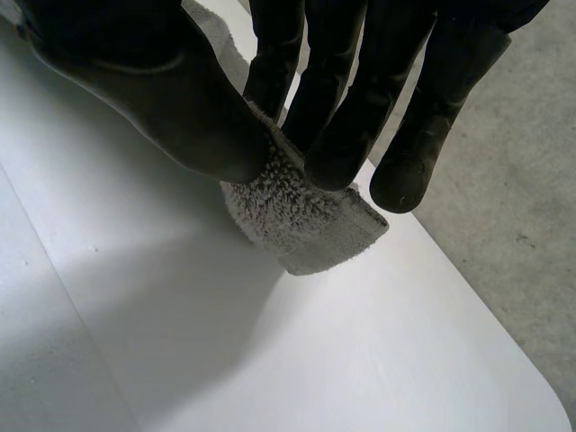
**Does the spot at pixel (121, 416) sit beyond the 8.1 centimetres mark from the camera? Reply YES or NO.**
YES

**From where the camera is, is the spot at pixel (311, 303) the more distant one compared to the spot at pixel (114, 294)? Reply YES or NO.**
YES

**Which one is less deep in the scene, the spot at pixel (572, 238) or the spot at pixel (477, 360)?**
spot at pixel (477, 360)

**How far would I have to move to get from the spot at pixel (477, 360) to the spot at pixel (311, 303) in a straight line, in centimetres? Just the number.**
27.1

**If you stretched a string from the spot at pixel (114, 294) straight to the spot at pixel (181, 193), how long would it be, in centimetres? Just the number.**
9.4

